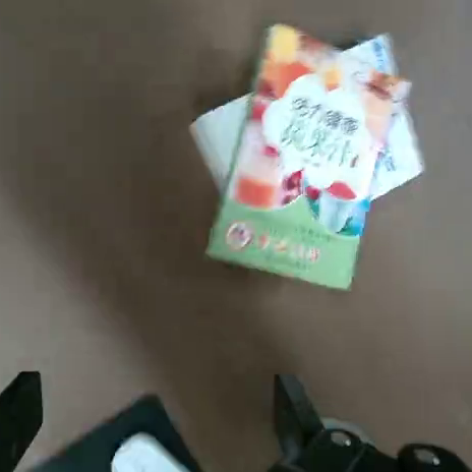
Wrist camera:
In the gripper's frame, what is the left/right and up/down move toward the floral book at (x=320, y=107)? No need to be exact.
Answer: 16 centimetres to the right, 17 centimetres up
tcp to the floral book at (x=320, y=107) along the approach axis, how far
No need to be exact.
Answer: 30 centimetres
